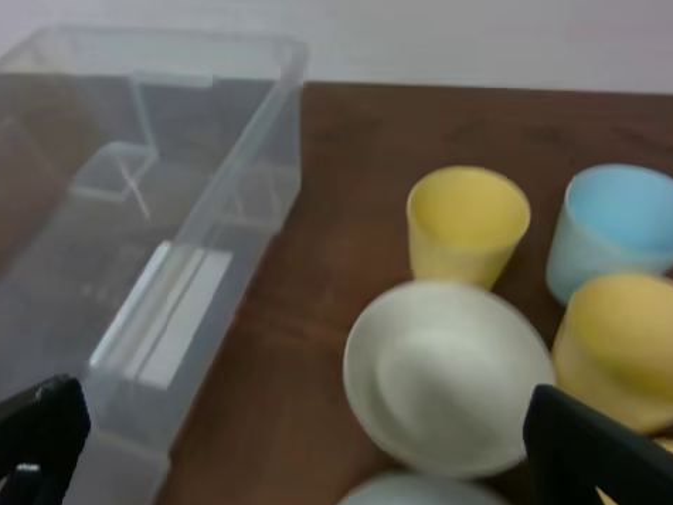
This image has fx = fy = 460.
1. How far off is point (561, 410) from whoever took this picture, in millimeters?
Approx. 86 millimeters.
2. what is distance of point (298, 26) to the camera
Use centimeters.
Approx. 50.2 centimeters.
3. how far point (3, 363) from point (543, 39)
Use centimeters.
Approx. 56.5 centimeters.
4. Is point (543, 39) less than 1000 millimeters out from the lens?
Yes.
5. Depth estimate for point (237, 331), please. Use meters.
Approx. 0.351 meters.
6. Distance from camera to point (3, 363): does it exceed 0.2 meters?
Yes.
